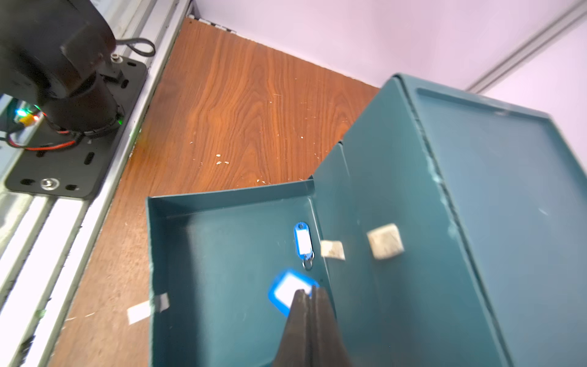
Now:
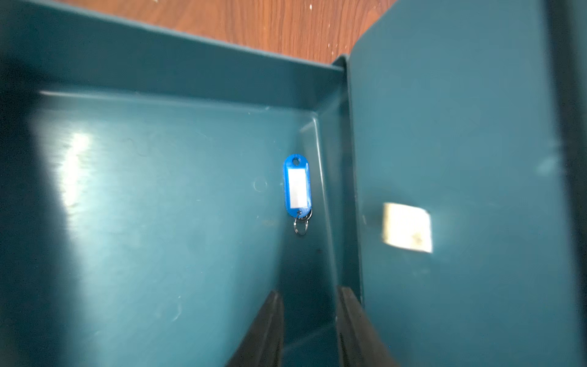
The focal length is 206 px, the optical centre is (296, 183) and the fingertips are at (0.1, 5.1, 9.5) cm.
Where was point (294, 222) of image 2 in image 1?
[303, 263]
